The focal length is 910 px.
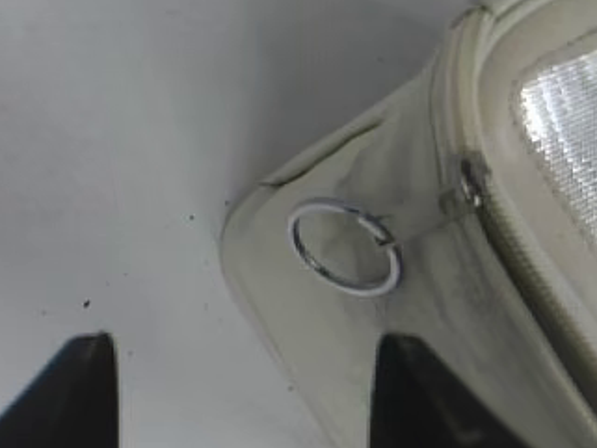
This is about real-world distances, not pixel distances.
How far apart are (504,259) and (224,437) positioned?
141 mm

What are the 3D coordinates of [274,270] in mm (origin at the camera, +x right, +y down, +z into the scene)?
(-7, 14, 279)

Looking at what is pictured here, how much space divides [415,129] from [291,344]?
0.112 m

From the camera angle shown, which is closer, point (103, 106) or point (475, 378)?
point (475, 378)

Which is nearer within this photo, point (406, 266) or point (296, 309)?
point (406, 266)

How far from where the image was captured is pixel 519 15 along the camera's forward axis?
7.97 inches

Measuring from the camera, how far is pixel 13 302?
11.05 inches

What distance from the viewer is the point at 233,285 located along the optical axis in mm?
310

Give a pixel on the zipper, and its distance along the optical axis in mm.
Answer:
(504,266), 190 mm

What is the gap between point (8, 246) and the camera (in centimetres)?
28.4

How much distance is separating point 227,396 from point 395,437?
7.90 inches

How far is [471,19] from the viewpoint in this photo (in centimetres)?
20.4

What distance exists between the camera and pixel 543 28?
20.4 centimetres

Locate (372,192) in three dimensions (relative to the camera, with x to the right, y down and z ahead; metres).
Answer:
(0.017, -0.007, 0.216)

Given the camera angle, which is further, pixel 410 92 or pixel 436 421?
pixel 410 92

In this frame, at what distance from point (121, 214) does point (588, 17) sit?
0.526 ft

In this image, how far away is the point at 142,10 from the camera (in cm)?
32.3

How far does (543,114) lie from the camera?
20.2 centimetres
